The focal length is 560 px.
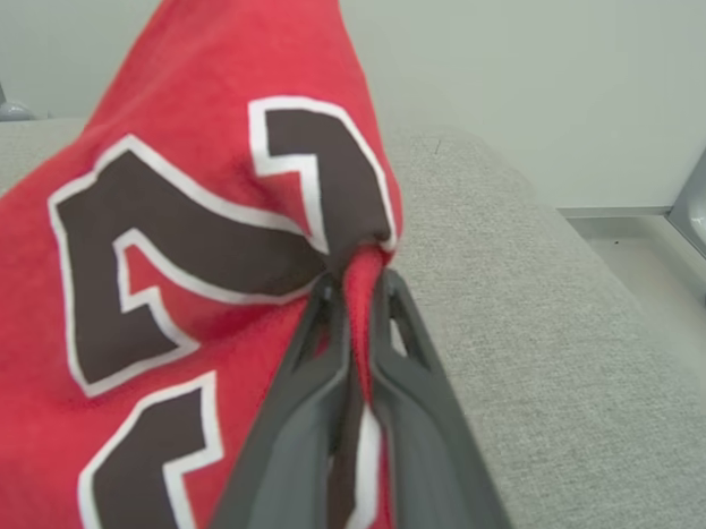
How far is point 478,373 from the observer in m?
0.24

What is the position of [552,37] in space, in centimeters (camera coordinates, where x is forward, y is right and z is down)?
(69.3, 25.0, -28.4)

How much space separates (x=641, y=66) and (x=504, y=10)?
0.23 metres

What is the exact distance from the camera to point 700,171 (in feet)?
2.92

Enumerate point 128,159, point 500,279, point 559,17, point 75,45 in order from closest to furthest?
point 128,159, point 500,279, point 75,45, point 559,17

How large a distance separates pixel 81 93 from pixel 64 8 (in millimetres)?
96

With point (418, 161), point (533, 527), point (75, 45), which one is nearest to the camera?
point (533, 527)

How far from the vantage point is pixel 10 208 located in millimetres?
130

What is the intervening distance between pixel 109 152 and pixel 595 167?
860 millimetres

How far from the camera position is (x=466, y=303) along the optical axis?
10.81 inches

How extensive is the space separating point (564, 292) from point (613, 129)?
0.62 meters

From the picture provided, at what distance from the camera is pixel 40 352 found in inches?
4.90

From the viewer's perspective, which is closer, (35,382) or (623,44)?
(35,382)

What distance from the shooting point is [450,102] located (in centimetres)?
72.9

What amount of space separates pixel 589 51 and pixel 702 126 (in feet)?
0.85

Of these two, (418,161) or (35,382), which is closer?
(35,382)

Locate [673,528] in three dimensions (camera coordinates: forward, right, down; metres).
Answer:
(0.201, 0.113, 0.093)

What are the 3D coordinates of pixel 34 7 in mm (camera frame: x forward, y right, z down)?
(549, -328, -265)

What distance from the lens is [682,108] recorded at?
0.81m

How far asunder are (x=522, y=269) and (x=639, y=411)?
3.62 inches

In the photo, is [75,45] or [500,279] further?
[75,45]

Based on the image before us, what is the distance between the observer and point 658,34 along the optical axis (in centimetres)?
71.5

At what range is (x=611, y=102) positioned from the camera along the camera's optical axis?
77.7cm
